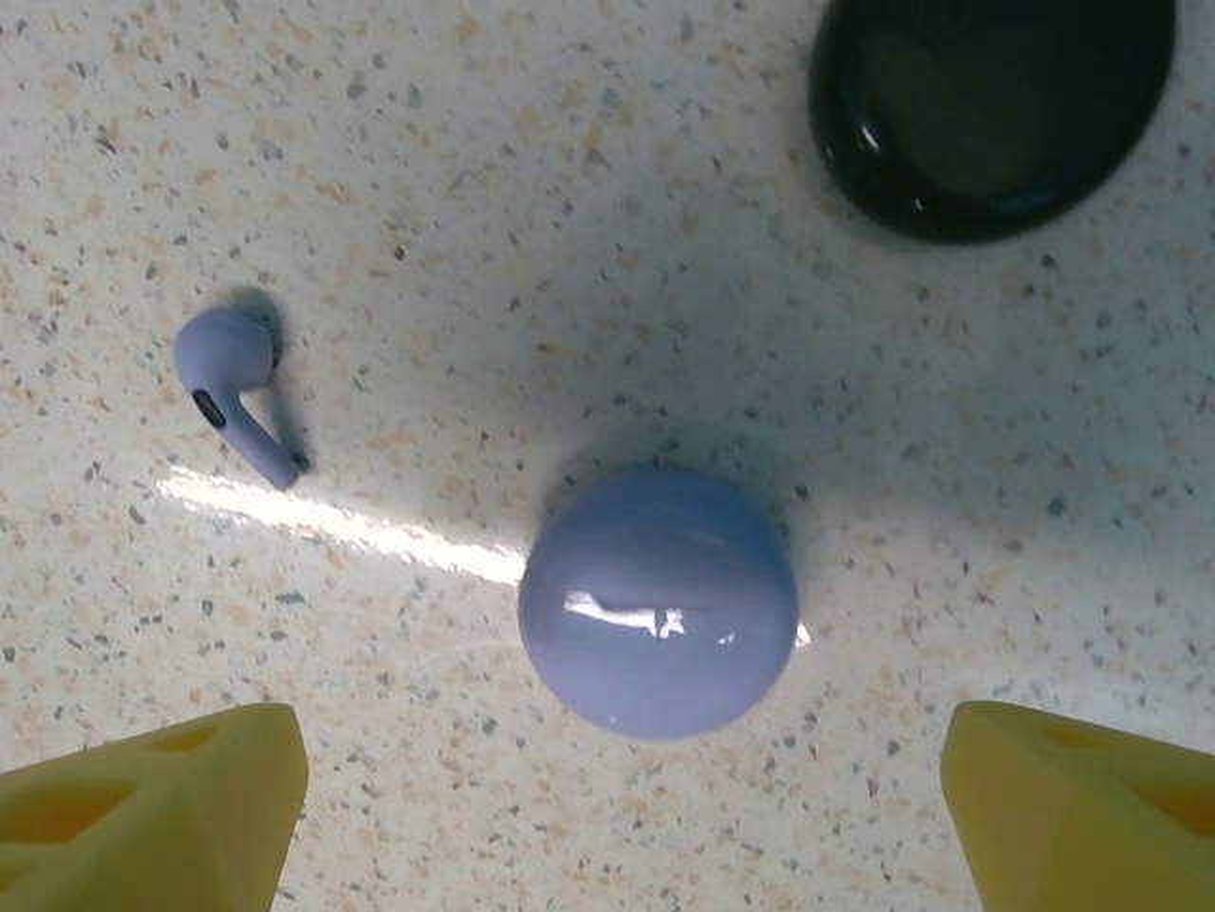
measured depth of the black case at (986,97)	10.4 cm
gripper opening for the closed lavender case at (657,599)	4.8 cm
the black case at (986,97) ↔ the closed lavender case at (657,599) distance	9.0 cm
